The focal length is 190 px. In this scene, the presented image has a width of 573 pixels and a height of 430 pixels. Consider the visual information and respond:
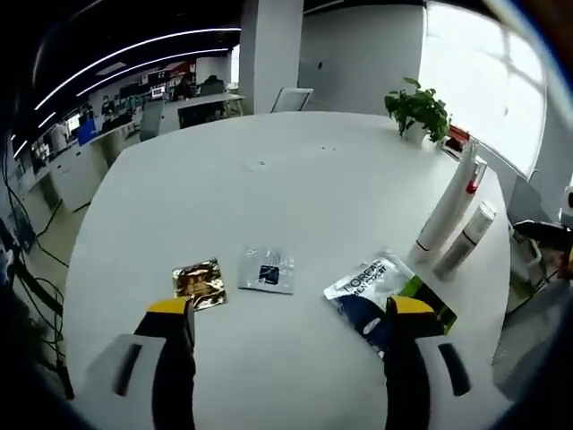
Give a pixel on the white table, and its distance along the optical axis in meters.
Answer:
[295, 188], 0.355 meters

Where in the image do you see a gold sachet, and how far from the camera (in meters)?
[199,282], 0.196 meters

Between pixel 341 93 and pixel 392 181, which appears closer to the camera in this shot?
pixel 392 181

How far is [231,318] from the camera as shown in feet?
0.56

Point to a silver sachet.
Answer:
(267, 269)

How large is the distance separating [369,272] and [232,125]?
743 mm

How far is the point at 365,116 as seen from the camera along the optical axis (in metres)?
1.16

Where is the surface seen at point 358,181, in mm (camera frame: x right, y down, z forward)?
(148, -72, 392)

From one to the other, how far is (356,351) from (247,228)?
215 mm

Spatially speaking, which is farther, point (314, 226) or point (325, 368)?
point (314, 226)

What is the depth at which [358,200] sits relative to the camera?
0.34m

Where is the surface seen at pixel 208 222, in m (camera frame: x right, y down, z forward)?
(-0.129, 0.013, 0.275)

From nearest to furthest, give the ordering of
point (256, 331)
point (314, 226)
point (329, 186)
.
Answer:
point (256, 331) < point (314, 226) < point (329, 186)

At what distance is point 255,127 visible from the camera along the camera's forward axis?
68.4cm

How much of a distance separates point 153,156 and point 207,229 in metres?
0.45

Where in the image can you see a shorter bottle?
(466, 237)

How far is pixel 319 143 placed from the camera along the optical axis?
561 mm

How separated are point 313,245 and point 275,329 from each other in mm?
123

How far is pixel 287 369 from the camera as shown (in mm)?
132

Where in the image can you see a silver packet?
(369,279)

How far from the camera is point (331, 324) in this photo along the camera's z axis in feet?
0.56

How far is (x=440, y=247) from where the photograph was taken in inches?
8.19

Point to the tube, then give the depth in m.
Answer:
(450,210), 0.163 m
